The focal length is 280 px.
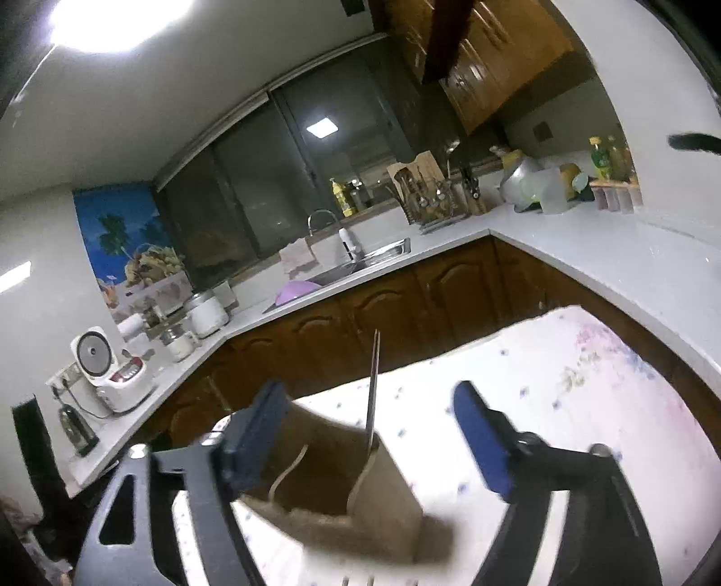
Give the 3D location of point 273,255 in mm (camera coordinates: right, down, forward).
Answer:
(-630, -366, 1792)

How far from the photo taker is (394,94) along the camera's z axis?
1.412 metres

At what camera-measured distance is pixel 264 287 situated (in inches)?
73.44

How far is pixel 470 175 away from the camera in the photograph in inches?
48.04

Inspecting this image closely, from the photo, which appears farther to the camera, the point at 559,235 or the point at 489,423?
the point at 559,235

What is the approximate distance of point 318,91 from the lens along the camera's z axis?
4.815 ft

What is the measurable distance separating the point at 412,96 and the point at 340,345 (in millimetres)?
1614

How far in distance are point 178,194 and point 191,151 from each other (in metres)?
0.412

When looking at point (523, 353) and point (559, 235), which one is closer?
point (523, 353)

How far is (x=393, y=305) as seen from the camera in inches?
47.00

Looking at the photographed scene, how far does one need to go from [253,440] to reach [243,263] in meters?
2.162

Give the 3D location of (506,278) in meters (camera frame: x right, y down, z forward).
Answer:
(0.585, -0.127, 1.053)

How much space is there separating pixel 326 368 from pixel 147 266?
1.630 m

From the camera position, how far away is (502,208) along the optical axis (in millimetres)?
1270

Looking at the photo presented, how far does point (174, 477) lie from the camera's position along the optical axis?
6.1cm

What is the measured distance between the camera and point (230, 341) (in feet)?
4.600
